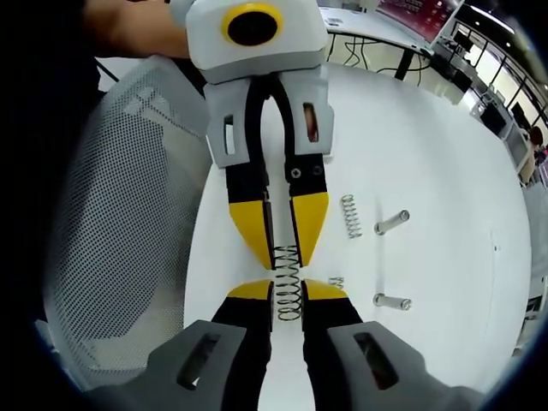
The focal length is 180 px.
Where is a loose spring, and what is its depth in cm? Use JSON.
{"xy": [349, 213], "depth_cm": 20.5}
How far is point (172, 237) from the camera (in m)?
0.215
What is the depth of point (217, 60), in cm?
7.2
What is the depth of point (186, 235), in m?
0.243
